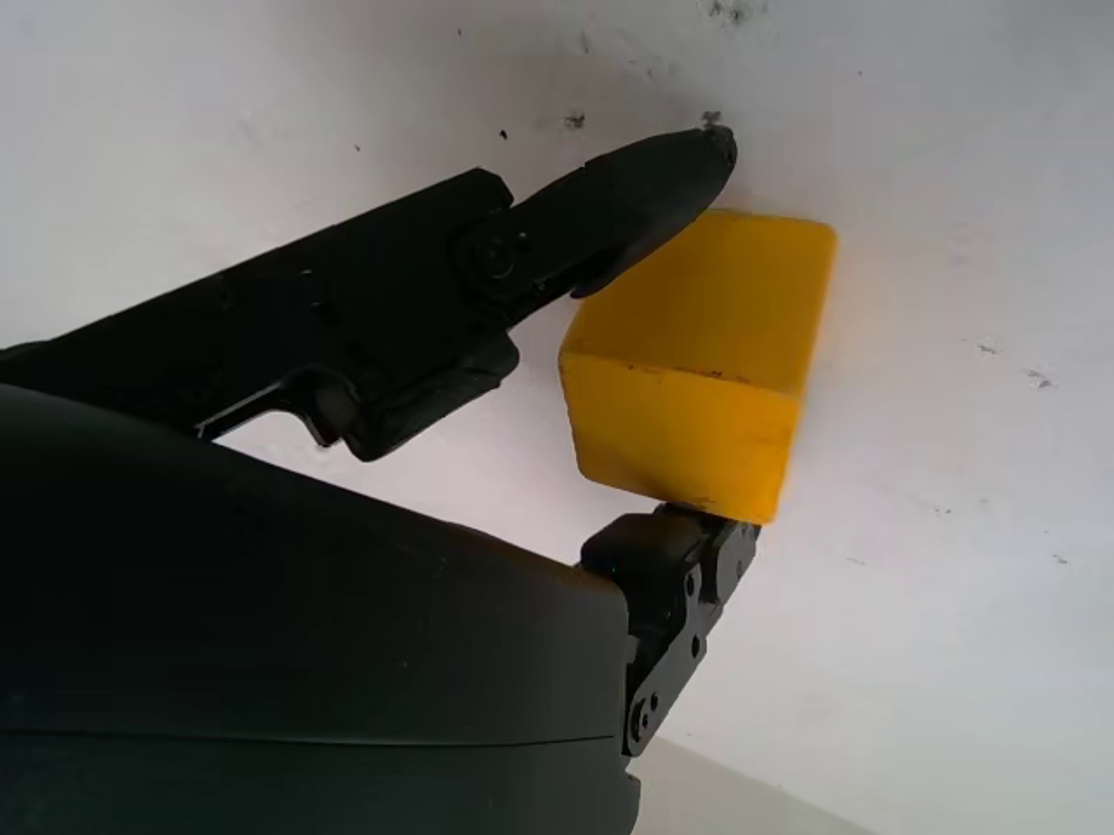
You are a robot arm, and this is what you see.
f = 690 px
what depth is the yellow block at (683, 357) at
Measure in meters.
0.126 meters

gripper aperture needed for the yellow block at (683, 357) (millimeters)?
44 millimeters

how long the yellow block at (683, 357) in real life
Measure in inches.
2.5 inches

